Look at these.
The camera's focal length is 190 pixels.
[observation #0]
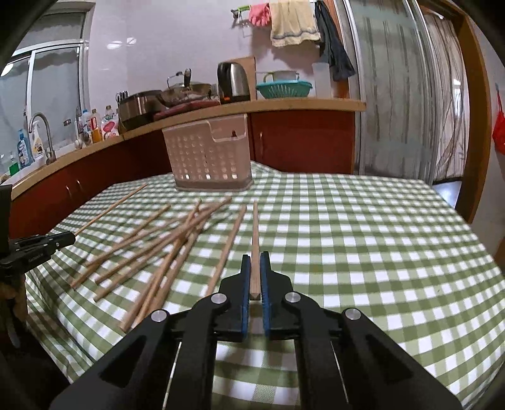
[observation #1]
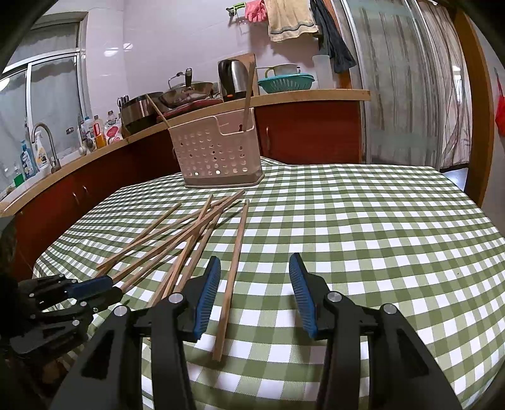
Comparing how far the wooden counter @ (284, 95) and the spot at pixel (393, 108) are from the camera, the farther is the spot at pixel (393, 108).
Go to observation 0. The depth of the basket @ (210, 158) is 354 mm.
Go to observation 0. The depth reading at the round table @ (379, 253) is 189 mm.
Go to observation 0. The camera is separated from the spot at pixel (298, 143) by 642 mm.
